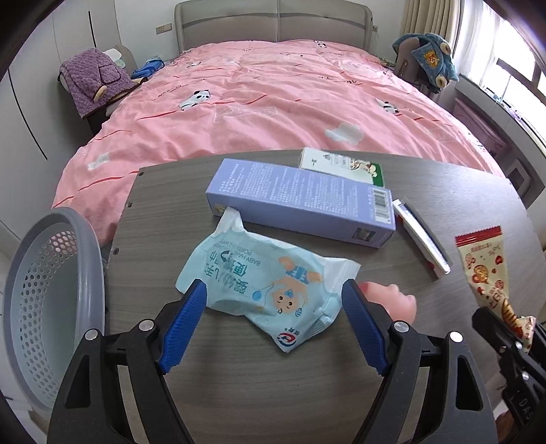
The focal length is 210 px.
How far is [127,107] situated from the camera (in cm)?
51.5

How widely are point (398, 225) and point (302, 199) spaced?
105mm

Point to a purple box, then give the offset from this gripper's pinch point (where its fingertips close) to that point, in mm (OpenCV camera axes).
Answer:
(300, 202), offset (19, -58, 20)

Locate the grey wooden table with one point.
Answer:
[307, 376]

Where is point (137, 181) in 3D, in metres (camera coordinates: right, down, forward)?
(-0.164, -0.063, 0.208)

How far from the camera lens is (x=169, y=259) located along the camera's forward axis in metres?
0.16

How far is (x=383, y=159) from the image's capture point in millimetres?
227

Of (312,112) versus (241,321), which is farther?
(312,112)

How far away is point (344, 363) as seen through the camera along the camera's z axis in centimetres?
12.0

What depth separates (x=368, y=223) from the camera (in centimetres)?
14.2

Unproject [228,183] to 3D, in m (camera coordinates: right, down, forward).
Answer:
(-0.036, -0.039, 0.158)

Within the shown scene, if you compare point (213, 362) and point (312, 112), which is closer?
point (213, 362)

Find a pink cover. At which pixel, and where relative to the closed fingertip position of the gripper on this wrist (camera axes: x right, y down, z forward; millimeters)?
(256, 102), offset (-43, -349, 305)

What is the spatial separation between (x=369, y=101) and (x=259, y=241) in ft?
1.90

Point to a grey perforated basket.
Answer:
[51, 307]

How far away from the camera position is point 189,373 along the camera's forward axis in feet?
0.38

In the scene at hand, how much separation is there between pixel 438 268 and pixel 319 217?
4.84 inches

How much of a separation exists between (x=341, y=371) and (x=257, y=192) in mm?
143

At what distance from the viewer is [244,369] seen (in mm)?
119

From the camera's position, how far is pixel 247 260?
0.12 metres

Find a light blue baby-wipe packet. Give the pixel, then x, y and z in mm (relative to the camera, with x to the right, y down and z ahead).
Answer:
(263,277), at (-7, 26, 124)

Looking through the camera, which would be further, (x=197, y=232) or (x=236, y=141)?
(x=236, y=141)

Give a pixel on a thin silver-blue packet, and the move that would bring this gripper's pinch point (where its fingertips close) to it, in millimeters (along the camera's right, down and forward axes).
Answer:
[423, 236], offset (133, -33, 23)
